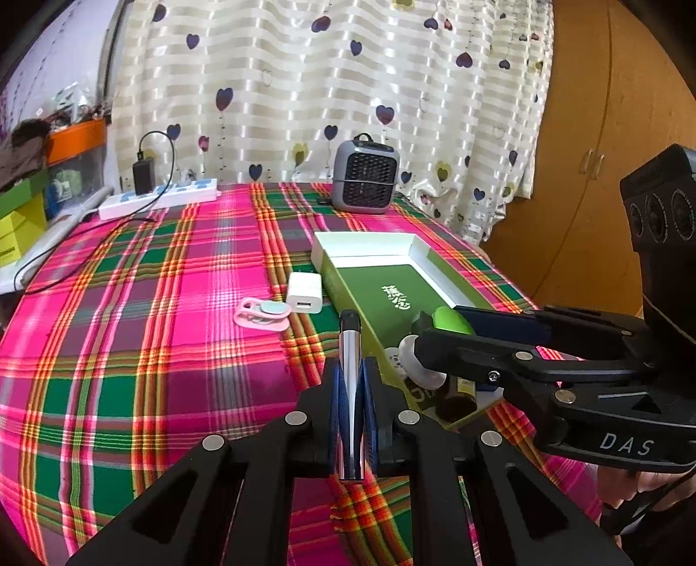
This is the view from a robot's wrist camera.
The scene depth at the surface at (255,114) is 0.533 m.
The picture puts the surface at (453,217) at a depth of 1.001 m.
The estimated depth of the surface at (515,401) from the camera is 0.074 m.
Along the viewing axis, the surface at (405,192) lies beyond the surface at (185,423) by 0.732 m.
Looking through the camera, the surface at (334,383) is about 0.098 m away.
